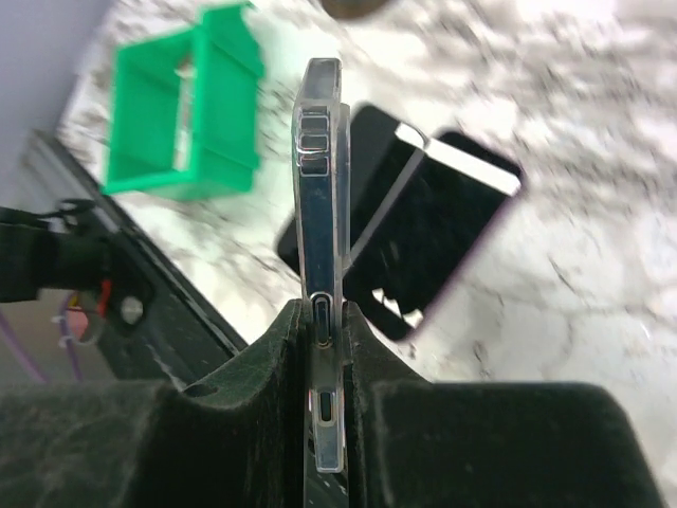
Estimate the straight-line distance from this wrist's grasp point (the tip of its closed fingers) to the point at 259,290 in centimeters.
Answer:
23.3

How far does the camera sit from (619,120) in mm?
245

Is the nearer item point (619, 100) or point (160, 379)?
point (619, 100)

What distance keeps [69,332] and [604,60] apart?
606 mm

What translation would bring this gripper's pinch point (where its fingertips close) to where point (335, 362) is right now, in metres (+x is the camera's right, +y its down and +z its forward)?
(0.004, 0.011, -0.031)

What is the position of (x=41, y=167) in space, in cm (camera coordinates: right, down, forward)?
(-43.7, -13.0, 59.7)

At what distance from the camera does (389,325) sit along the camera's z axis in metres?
0.297

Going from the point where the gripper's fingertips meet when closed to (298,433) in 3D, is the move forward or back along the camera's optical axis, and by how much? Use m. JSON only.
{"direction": "back", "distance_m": 0.045}

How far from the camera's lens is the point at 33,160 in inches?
24.09

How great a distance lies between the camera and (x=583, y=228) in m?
0.249

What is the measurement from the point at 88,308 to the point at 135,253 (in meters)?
0.109

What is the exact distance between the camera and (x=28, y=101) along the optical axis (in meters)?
0.588

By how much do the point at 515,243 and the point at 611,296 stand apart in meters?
0.062

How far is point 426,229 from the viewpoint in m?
0.289

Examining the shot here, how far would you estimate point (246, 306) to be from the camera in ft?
1.238

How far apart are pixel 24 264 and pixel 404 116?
368mm

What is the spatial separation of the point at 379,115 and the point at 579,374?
22.2 centimetres

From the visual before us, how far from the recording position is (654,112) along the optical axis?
0.775 ft

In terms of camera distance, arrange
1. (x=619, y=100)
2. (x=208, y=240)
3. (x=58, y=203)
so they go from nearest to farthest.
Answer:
(x=619, y=100) < (x=208, y=240) < (x=58, y=203)

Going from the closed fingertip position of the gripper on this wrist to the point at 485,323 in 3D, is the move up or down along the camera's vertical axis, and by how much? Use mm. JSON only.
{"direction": "down", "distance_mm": 24}

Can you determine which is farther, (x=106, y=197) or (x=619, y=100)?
(x=106, y=197)

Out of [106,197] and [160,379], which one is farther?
[106,197]

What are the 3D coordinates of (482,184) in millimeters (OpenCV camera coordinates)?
(93, -48, 274)

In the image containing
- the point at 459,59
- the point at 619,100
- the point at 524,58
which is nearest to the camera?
the point at 619,100

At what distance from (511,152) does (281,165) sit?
7.62 inches

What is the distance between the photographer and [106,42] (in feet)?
1.767

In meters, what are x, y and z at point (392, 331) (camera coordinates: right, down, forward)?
(0.036, 0.053, 0.295)
